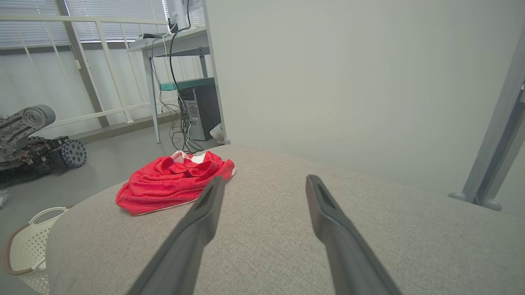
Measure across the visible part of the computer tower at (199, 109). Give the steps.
Real size: about 46.7 cm
Opposite edges: (195, 79), (205, 140)
Apparent size = sqrt((205 - 195)^2 + (140 - 79)^2) = 62 px
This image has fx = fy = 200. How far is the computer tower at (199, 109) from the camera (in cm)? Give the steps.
Depth = focal length * real size / apparent size = 200 * 46.7 / 62 = 150.6 cm
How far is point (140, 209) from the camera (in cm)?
33.2
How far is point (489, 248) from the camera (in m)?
0.219
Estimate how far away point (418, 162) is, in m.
0.564
